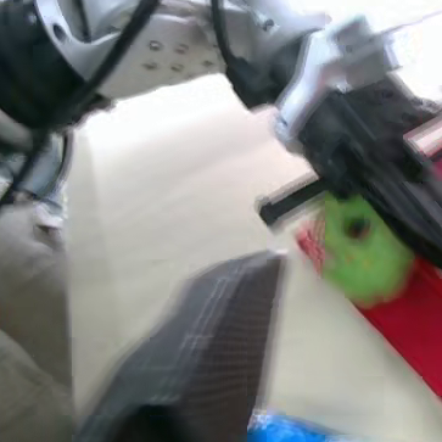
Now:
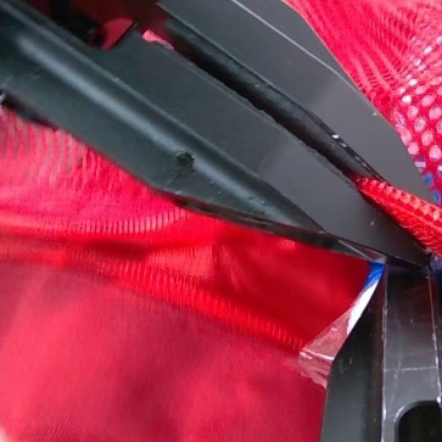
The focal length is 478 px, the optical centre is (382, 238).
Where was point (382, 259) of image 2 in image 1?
moved
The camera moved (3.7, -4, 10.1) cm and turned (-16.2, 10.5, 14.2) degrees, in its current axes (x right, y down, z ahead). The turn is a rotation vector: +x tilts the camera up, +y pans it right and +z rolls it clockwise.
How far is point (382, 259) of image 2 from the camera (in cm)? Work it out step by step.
In image 1: it moved, so can't triangulate
Estimated depth: about 7.7 cm
